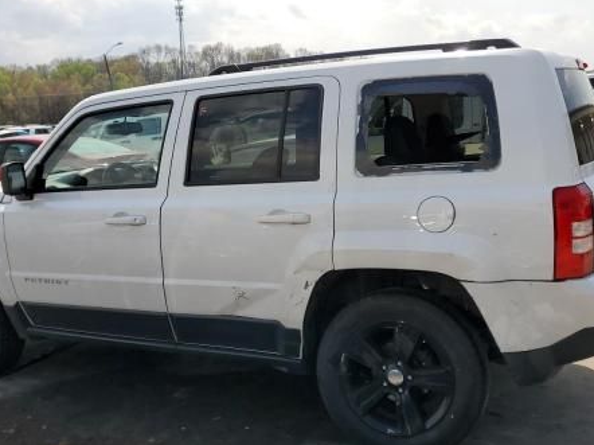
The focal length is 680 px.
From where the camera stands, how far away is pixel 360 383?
346 cm

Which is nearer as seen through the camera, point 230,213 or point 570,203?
point 570,203

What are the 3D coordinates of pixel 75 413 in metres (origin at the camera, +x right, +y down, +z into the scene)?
(-1.35, 1.16, 4.08)

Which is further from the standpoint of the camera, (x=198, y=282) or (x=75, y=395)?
(x=75, y=395)

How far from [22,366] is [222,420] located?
1879 millimetres

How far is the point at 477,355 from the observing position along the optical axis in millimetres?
3163

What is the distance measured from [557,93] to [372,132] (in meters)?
0.83

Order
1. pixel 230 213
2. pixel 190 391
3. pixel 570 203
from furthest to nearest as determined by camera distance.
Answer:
pixel 190 391 > pixel 230 213 > pixel 570 203

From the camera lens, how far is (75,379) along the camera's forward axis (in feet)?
15.1

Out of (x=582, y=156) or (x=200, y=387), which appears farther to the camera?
(x=200, y=387)

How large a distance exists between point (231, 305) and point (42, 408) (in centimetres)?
155

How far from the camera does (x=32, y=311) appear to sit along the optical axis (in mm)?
4315

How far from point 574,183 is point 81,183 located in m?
2.73

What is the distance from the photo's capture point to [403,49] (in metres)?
3.79

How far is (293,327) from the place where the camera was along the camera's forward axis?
347 cm

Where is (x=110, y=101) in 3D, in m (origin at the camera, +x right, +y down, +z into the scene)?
(-1.11, -0.72, 4.06)

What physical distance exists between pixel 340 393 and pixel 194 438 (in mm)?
884

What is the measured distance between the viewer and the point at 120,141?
402 cm

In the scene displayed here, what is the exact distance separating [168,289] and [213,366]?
46.3 inches

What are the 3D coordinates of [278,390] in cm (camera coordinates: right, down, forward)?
(-12, 107, 429)

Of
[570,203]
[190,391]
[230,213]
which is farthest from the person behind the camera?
[190,391]

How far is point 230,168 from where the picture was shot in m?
3.59

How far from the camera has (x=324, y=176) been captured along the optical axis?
331cm
